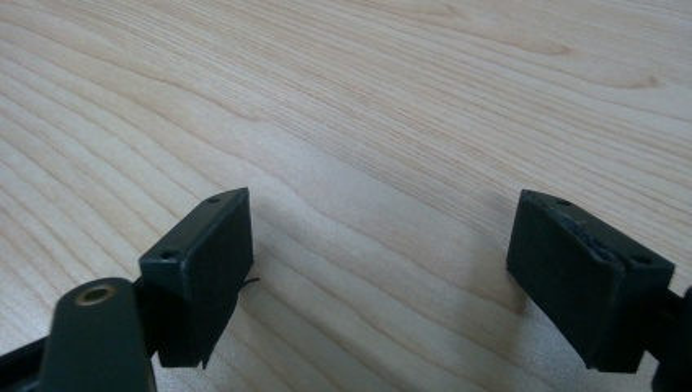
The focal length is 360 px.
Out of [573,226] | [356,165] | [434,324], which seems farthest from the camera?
[356,165]

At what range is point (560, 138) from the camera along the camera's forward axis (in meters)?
0.125

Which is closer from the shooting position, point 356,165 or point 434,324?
point 434,324

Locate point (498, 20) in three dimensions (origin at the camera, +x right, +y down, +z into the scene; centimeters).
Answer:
(6.8, -7.8, 15.5)

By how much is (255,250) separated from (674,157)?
144 millimetres

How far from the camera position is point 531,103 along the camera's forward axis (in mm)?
133

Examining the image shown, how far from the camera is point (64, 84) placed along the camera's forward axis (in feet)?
0.455

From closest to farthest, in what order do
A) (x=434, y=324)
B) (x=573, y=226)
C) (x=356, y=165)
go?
1. (x=573, y=226)
2. (x=434, y=324)
3. (x=356, y=165)

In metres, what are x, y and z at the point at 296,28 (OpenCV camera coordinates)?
(-0.021, -0.073, 0.153)

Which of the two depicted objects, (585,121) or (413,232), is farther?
(585,121)

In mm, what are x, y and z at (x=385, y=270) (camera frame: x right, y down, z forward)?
(12, 21, 103)

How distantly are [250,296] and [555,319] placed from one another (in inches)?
2.96

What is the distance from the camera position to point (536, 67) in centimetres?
14.1

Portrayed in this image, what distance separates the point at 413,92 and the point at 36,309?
5.44 inches

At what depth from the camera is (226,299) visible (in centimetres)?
7.6

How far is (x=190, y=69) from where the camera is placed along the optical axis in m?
0.142

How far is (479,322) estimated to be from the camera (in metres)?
0.096

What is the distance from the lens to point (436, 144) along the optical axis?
124 mm

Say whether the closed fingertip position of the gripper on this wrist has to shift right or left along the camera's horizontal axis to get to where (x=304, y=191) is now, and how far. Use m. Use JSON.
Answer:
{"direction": "left", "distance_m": 0.022}

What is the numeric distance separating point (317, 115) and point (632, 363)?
10.9 cm

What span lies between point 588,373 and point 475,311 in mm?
30

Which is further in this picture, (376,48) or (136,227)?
(376,48)

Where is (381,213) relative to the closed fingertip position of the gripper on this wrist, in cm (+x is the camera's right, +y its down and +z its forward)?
(0.2, -0.3, -0.1)

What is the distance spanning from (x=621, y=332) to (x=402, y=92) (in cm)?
10.1

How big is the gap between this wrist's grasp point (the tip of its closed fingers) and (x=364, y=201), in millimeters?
7

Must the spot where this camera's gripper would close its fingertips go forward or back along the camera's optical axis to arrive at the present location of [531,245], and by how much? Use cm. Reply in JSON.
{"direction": "back", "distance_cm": 3.0}

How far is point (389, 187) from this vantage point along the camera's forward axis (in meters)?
0.116
